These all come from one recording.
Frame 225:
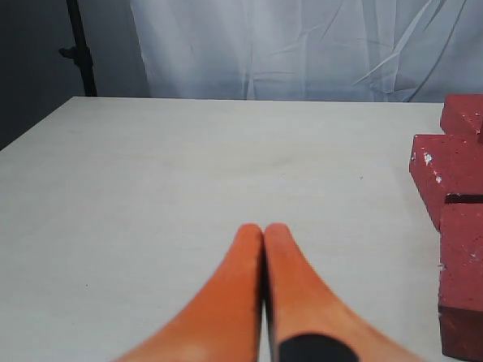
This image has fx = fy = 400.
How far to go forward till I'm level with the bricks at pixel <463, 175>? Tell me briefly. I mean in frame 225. 25.7 cm more.
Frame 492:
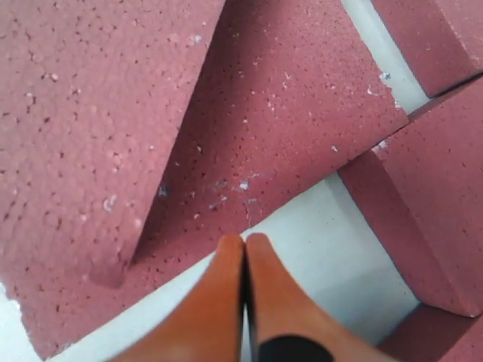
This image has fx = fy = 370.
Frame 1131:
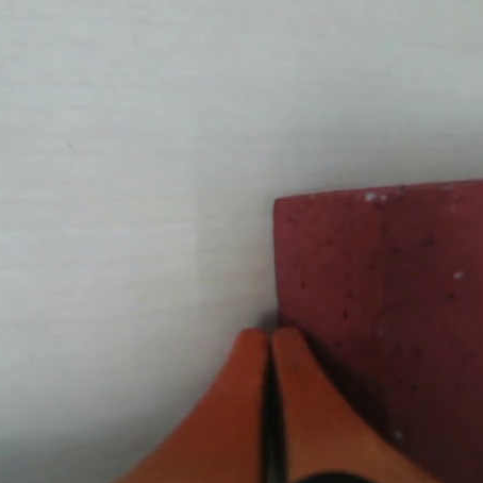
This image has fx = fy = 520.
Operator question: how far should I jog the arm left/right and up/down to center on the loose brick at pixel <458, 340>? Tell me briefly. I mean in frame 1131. Approximately 3.2 cm right and 2.2 cm up.
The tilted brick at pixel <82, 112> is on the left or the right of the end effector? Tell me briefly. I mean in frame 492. left
